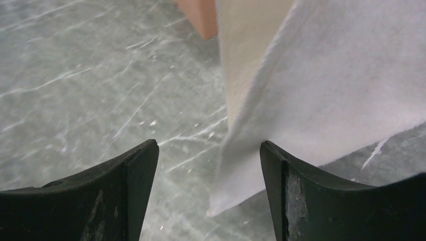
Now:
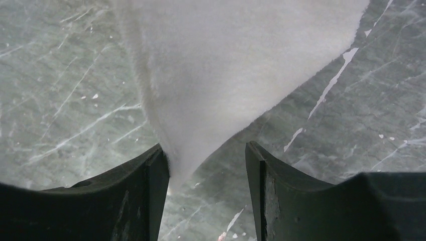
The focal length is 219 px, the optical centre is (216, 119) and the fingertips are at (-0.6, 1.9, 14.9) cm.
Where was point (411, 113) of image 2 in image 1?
out of view
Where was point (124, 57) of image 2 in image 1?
[183, 88]
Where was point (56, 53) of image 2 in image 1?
[119, 77]
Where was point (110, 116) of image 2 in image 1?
[166, 144]
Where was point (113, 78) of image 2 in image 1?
[171, 106]
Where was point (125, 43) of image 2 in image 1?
[185, 75]
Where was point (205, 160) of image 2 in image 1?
[252, 197]
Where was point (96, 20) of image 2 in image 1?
[159, 49]
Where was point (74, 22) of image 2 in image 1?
[139, 49]
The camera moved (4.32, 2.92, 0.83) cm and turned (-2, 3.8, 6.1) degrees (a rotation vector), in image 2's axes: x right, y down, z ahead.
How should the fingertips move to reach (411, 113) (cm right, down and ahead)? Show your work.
Same point in image 1: out of view, so can't triangulate
Depth ≈ 22.3 cm
Right of the camera ≈ 20.2 cm
Down from the camera ≈ -0.6 cm
From the fingertips = (right, down, depth) − fingertips = (20.2, -0.6, 22.3) − (-0.6, 1.9, 14.9) = (20.8, -2.5, 7.4) cm
Between the fingers? no
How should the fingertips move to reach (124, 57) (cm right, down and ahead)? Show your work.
Same point in image 1: (183, 88)
Lens distortion: small
Without the rotation = (183, 88) rotated by (2, -3.8, -6.1) degrees = (164, 84)
Disparity in x = 164 − 124 = 40 px
Pixels from centre = 164 − 216 = -52 px
Depth = (focal length × move right − pixels from centre × move ahead) ÷ disparity = (219 × 4.32 − (-52) × 0.83) ÷ 40 = (946.08 − (-43.16)) ÷ 40 = 989.24 ÷ 40 = 24.7 cm
Right of the camera ≈ -10.5 cm
Down from the camera ≈ -7.1 cm
From the fingertips = (right, down, depth) − fingertips = (-10.5, -7.1, 24.7) − (-0.6, 1.9, 14.9) = (-9.9, -9.0, 9.8) cm
Between the fingers? no
